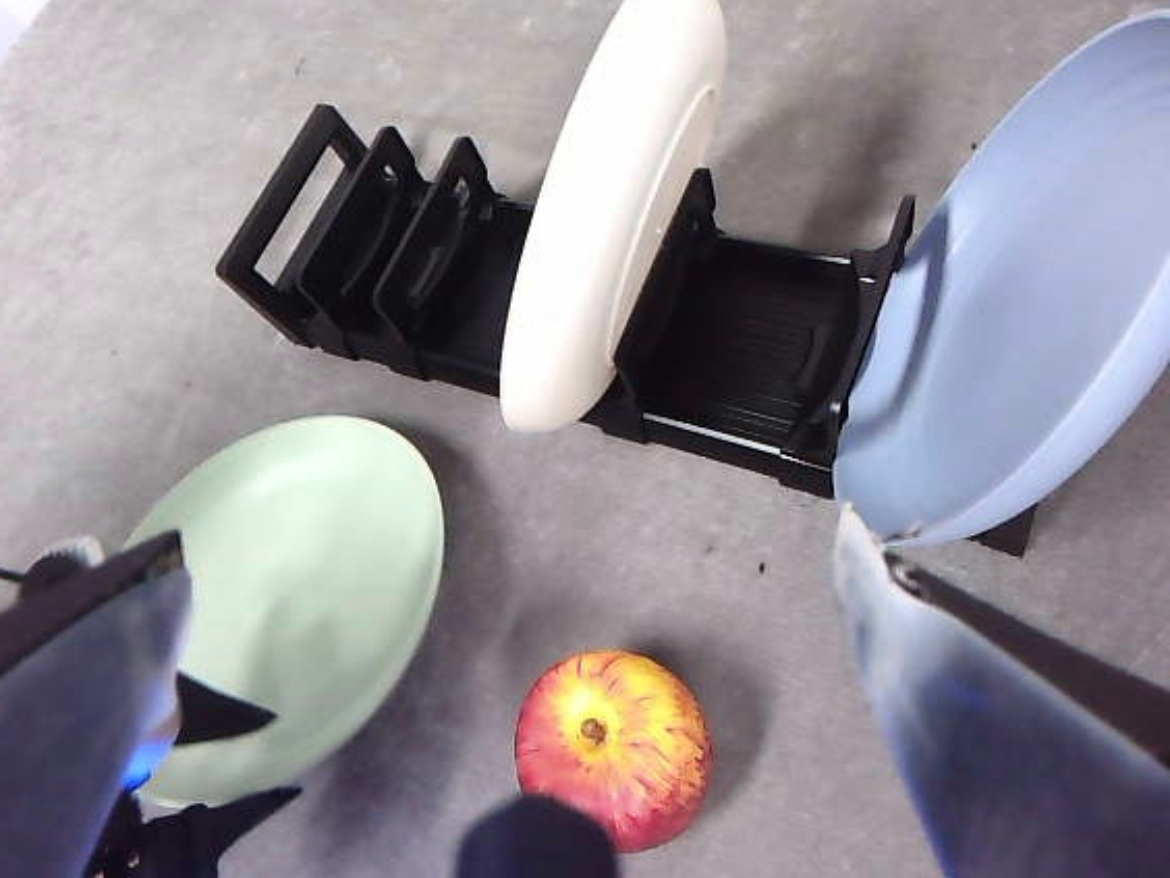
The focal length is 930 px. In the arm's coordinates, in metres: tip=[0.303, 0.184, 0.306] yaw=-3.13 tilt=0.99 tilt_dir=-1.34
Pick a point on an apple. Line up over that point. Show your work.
Apple: at (615, 742)
Going straight down, the gripper lands at: (745, 835)
Offset right in the image ≈ -0.037 m
Offset up in the image ≈ 0.023 m
Image right, in the arm's axes = (cos(yaw), sin(yaw)) = (cos(-3.13), sin(-3.13)) = (-1.000, -0.012)
Image up, in the arm's axes = (-sin(yaw), cos(yaw)) = (0.012, -1.000)
Move = offset right × image right + offset up × image up = -0.037 × (-1.000, -0.012) + 0.023 × (0.012, -1.000) = (0.037, -0.023) m
Goal = tip + move = (0.303, 0.184) + (0.037, -0.023) = (0.340, 0.161) m
Distance to move = √(0.037² + (-0.023)²) = 0.044 m
Lined up before the move (within 0.02 m)? 0.044 ≥ 0.02, so no
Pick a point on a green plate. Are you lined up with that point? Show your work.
Green plate: at (310, 524)
Going straight down, the gripper lands at: (745, 835)
Offset right in the image ≈ -0.210 m
Offset up in the image ≈ 0.156 m
Image right, in the arm's axes = (cos(yaw), sin(yaw)) = (cos(-3.13), sin(-3.13)) = (-1.000, -0.012)
Image up, in the arm's axes = (-sin(yaw), cos(yaw)) = (0.012, -1.000)
Move = offset right × image right + offset up × image up = -0.210 × (-1.000, -0.012) + 0.156 × (0.012, -1.000) = (0.212, -0.153) m
Goal = tip + move = (0.303, 0.184) + (0.212, -0.153) = (0.515, 0.031) m
Distance to move = √(0.212² + (-0.153)²) = 0.261 m
Lined up (within 0.02 m)? 0.261 ≥ 0.02, so no
